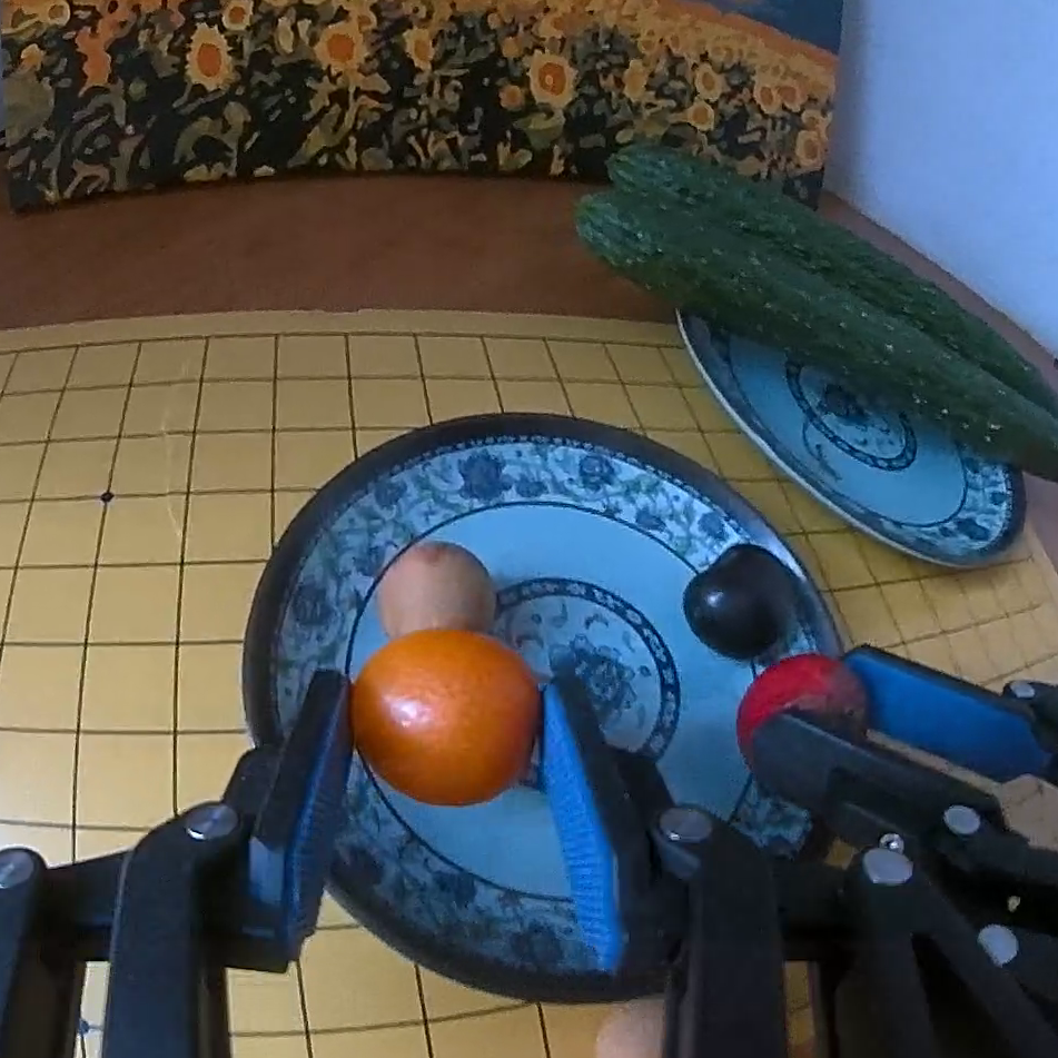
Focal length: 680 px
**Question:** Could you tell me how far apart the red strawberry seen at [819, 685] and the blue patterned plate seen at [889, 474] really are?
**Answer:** My estimate is 0.144 m.

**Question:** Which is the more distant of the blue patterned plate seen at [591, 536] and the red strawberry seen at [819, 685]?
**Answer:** The blue patterned plate, I'd say.

